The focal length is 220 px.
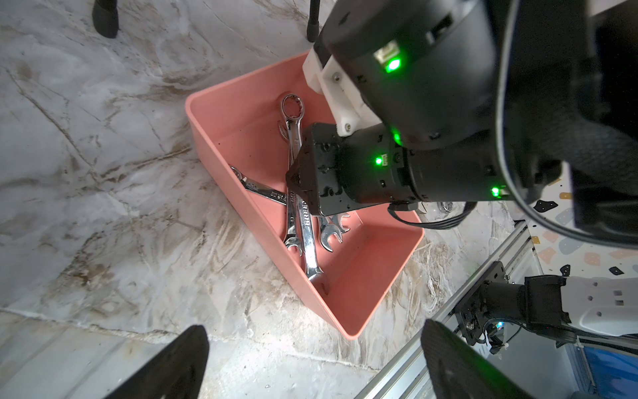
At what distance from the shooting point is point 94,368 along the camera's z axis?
6.89 inches

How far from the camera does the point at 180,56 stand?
24.3 centimetres

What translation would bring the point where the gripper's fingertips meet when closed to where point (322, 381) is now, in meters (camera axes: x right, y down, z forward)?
(0.007, 0.141, 0.169)

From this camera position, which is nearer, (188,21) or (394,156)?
(394,156)

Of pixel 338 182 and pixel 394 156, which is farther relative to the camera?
pixel 338 182

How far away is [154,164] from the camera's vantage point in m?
0.22

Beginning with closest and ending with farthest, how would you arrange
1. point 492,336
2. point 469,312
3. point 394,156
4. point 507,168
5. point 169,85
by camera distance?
point 507,168 < point 394,156 < point 169,85 < point 469,312 < point 492,336

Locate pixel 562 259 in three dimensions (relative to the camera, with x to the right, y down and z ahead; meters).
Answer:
(0.629, 0.123, 0.569)

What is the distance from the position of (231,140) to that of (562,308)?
0.52 meters

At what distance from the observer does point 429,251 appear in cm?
39.9

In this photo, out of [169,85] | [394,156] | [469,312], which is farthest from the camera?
[469,312]

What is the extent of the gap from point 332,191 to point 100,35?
0.26 m

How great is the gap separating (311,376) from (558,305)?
1.266 ft

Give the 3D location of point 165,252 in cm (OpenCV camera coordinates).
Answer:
(-14.1, 3.9, 21.0)

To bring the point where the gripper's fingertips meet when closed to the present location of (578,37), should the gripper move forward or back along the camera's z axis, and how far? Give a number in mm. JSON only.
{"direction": "back", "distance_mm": 30}

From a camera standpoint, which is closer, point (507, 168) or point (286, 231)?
point (507, 168)

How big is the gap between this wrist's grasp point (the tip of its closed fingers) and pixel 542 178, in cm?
11.7

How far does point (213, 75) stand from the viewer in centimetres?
25.7

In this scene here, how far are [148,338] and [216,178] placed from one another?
145 mm

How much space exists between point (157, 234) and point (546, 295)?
1.802 ft

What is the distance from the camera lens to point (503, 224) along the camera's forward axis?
1.816 feet

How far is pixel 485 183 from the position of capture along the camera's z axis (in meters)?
0.10

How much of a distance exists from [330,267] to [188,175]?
0.628 feet

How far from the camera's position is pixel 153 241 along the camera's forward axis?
206 mm

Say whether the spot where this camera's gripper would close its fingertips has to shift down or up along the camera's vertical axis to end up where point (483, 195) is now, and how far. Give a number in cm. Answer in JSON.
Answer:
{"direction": "up", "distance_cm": 5.6}

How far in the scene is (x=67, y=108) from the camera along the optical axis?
192 millimetres

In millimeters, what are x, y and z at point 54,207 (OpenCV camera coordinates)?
(-208, 0, 179)
